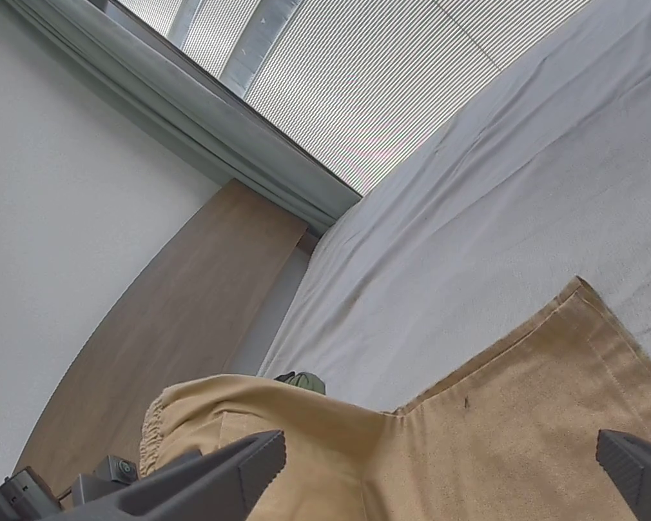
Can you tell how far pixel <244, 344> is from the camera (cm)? ~113.4 cm
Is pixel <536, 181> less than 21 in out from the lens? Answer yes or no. yes
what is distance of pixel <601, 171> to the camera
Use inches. ~9.7 in
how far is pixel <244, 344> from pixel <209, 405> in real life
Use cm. ~91.9 cm
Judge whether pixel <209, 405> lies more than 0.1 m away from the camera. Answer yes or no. yes
